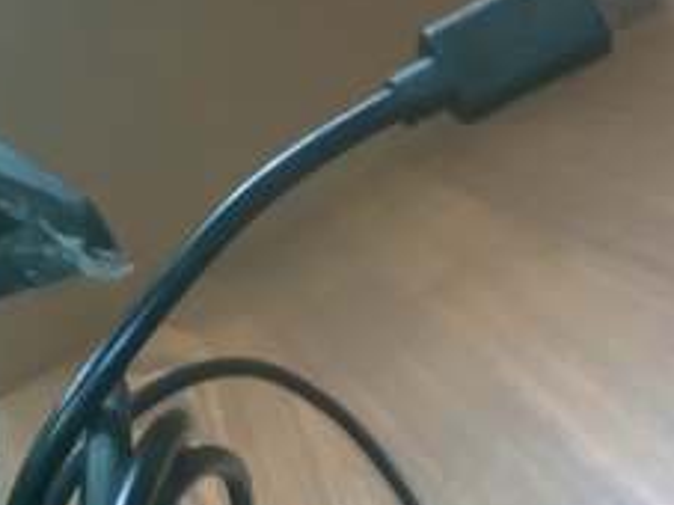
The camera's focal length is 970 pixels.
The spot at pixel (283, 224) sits 105.3 centimetres from the camera.
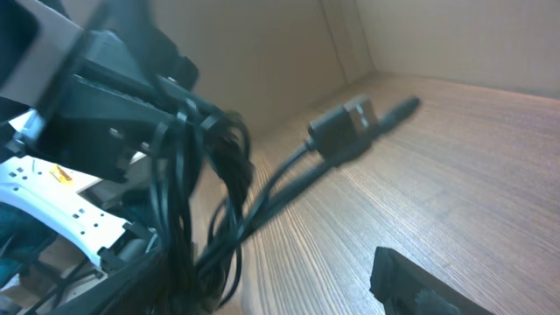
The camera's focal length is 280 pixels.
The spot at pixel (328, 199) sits 55.4 centimetres from the camera.
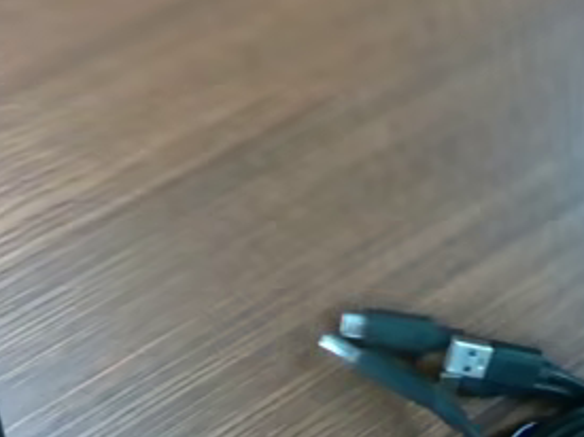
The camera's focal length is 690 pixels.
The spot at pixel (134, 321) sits 22.7 centimetres from the camera.
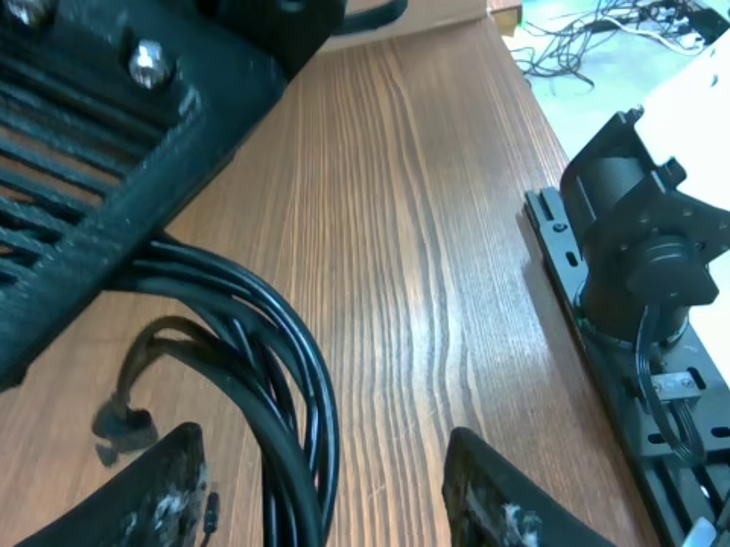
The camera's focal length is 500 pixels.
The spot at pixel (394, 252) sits 47.6 centimetres from the camera.
